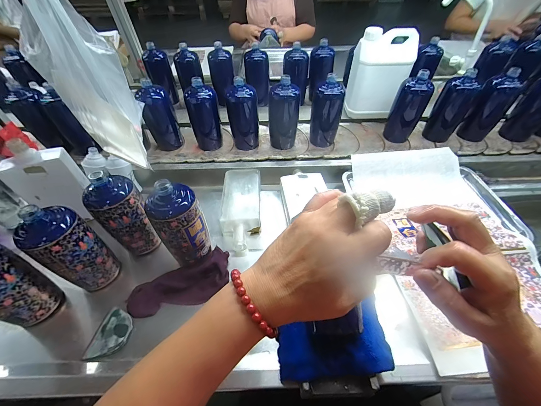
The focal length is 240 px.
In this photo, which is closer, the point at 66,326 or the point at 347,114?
the point at 66,326

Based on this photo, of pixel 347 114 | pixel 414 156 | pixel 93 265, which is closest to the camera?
pixel 93 265

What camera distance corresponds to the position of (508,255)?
471 mm

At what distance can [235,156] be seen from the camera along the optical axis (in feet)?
2.253

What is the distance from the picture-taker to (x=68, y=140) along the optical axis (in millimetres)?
673

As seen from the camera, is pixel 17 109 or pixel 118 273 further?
pixel 17 109

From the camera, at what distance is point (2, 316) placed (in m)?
0.375

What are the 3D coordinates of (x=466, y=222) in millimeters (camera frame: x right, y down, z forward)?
(169, 16, 204)

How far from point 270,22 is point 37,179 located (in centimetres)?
131.4

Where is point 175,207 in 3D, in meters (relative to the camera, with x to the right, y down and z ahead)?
(-0.156, 0.008, 0.401)

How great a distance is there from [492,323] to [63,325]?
63.2cm

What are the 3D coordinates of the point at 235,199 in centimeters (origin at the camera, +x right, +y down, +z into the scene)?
(-8.0, -0.9, 55.6)

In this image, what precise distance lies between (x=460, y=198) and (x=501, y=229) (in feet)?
0.396

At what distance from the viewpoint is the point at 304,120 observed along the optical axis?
2.562ft

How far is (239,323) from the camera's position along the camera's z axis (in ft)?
0.610

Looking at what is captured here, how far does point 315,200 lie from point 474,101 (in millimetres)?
743

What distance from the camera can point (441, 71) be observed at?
4.006ft

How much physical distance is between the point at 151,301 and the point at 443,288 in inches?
17.37

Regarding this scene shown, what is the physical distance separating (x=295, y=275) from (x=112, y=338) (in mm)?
384

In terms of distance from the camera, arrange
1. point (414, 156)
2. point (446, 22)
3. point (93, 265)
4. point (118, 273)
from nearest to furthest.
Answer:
point (93, 265) → point (118, 273) → point (414, 156) → point (446, 22)

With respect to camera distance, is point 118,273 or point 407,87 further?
point 407,87

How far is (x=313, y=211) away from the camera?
21.4cm

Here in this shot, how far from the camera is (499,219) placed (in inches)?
20.87
